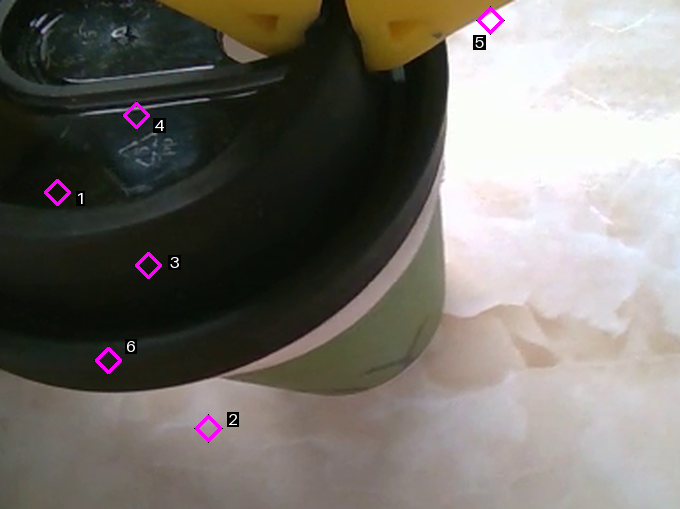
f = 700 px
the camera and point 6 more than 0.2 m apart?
no
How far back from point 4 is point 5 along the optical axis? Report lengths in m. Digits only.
0.165
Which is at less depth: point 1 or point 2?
point 1
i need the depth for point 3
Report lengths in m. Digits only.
0.079
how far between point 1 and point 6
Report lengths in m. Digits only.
0.022
